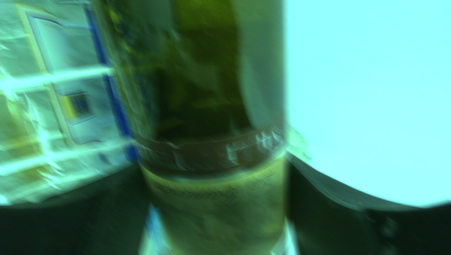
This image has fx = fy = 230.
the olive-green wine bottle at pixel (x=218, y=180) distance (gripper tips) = 7.0 cm
